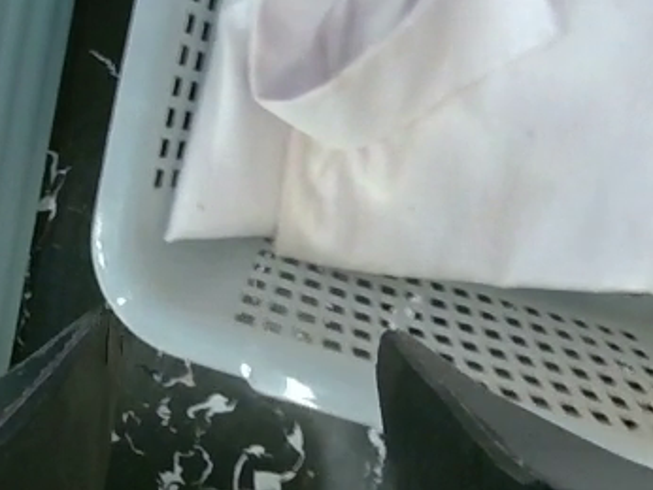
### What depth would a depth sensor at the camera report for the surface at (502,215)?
295 millimeters

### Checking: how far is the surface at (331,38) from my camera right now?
267 millimeters

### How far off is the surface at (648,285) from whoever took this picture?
299 millimeters

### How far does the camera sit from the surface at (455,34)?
273 millimeters

